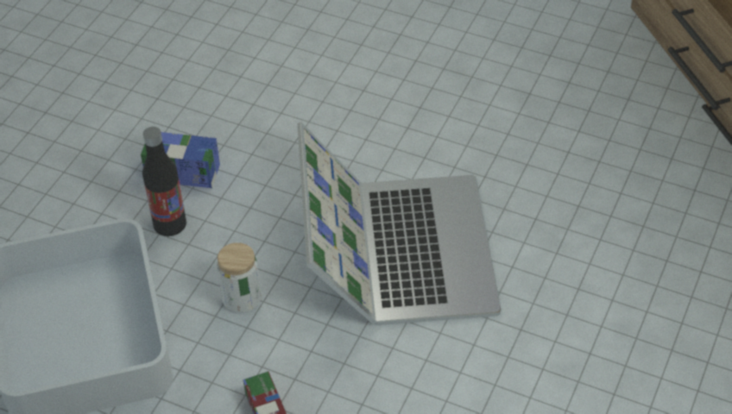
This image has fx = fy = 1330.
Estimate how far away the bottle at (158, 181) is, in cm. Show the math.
True size ~ 5.8 cm
Opposite edges: (144, 184), (178, 178)
Size in pixels = sqrt((178 - 144)**2 + (184 - 178)**2) = 35 px
Distance from the camera = focal length * true size / size in pixels = 1330 * 5.8 / 35 = 220.4 cm
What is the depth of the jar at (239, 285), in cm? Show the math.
True size ~ 12.3 cm
Opposite edges: (234, 242), (243, 312)
Size in pixels = sqrt((243 - 234)**2 + (312 - 242)**2) = 71 px
Distance from the camera = focal length * true size / size in pixels = 1330 * 12.3 / 71 = 230.4 cm
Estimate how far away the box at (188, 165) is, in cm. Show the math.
True size ~ 9.0 cm
Opposite edges: (186, 184), (192, 135)
Size in pixels = sqrt((192 - 186)**2 + (184 - 135)**2) = 49 px
Distance from the camera = focal length * true size / size in pixels = 1330 * 9.0 / 49 = 244.3 cm
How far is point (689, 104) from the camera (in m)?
2.56
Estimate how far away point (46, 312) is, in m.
2.25
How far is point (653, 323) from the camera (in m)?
2.22
